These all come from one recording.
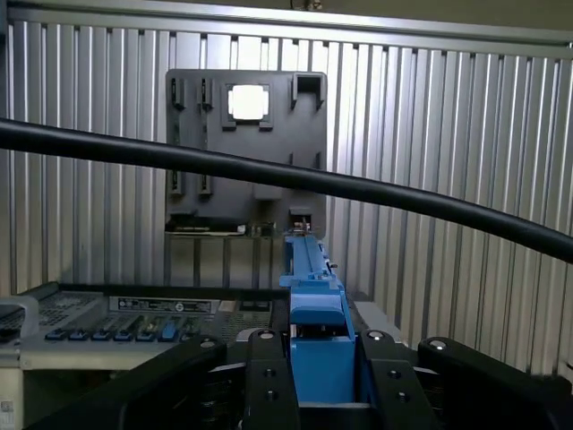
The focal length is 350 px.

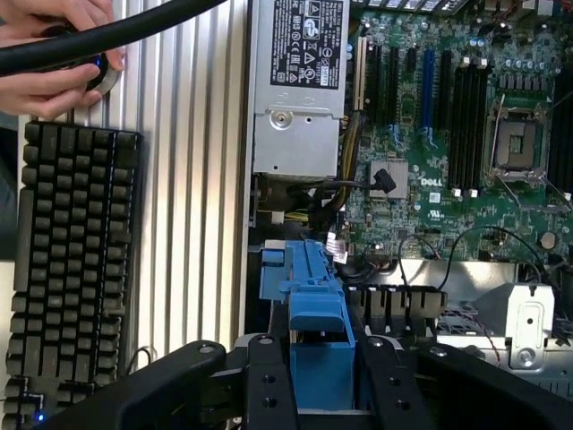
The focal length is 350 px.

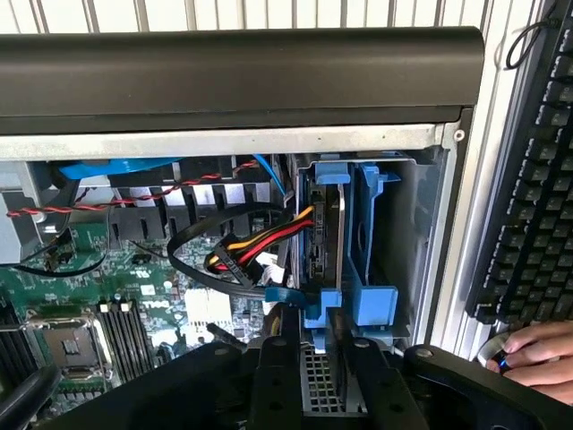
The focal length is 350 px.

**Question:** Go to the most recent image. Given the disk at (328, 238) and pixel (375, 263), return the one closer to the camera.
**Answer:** disk at (328, 238)

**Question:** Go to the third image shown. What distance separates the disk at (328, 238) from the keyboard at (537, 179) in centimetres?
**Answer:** 23.5

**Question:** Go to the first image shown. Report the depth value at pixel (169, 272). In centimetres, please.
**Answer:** 46.9

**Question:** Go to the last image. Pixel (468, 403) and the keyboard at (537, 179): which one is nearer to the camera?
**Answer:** pixel (468, 403)

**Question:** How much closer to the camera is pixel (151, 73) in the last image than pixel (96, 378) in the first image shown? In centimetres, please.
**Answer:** 27.4

